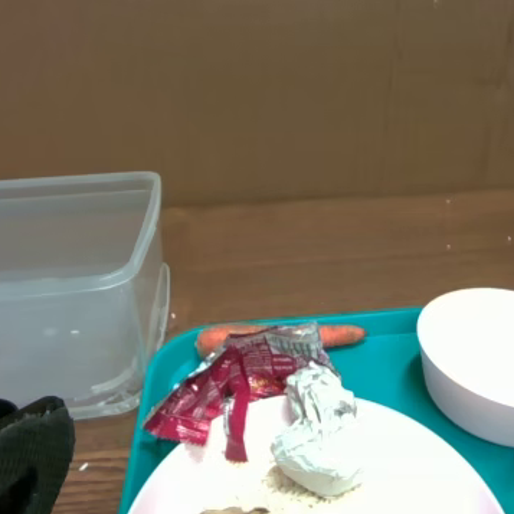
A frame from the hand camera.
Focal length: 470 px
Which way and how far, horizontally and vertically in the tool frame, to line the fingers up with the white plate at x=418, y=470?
6.8 cm right / 14.6 cm down

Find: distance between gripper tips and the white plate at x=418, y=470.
19.4 cm

